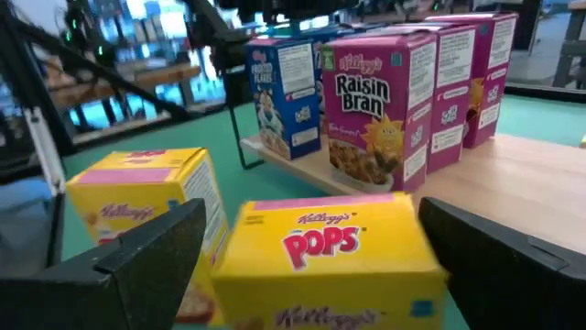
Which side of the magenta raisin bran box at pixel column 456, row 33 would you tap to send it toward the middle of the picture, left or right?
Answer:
Right.
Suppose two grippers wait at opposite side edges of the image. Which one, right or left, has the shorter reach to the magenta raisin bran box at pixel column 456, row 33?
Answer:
Right.
